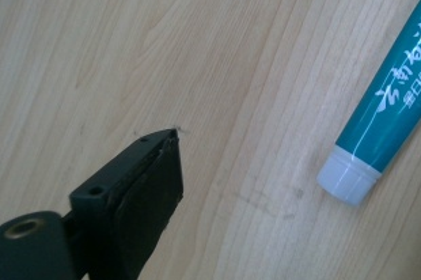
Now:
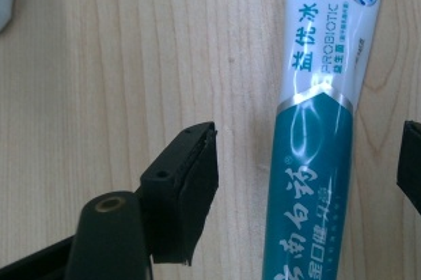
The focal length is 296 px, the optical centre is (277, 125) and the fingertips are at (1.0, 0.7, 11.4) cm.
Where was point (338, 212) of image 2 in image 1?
out of view
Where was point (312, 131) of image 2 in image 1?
out of view
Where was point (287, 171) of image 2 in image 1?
[419, 25]
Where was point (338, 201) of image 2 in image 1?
out of view
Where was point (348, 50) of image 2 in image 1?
out of view
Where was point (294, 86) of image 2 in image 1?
out of view
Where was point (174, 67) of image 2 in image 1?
out of view
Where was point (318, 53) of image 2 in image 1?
out of view
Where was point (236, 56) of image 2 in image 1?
out of view
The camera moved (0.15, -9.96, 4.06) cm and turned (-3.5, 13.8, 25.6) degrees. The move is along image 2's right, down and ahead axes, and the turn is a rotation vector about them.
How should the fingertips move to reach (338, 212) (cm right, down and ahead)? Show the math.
Same point in image 1: out of view, so can't triangulate
Depth: about 11.9 cm
Right of the camera = (x - centre x) * depth / focal length = (338 - 277) * 11.9 / 296 = 2.5 cm
Down from the camera = (y - centre y) * depth / focal length = (212 - 125) * 11.9 / 296 = 3.5 cm
Offset = (right, down, depth) - fingertips = (2.5, 3.5, 11.9) - (1.0, 0.7, 11.4) = (1.5, 2.8, 0.5) cm
Between the fingers? no
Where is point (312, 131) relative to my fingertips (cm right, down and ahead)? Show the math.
Same point in image 1: out of view, so can't triangulate
Depth: about 11.7 cm
Right of the camera = (x - centre x) * depth / focal length = (312 - 277) * 11.7 / 296 = 1.4 cm
Down from the camera = (y - centre y) * depth / focal length = (131 - 125) * 11.7 / 296 = 0.2 cm
Offset = (right, down, depth) - fingertips = (1.4, 0.2, 11.7) - (1.0, 0.7, 11.4) = (0.4, -0.5, 0.3) cm
Between the fingers? yes
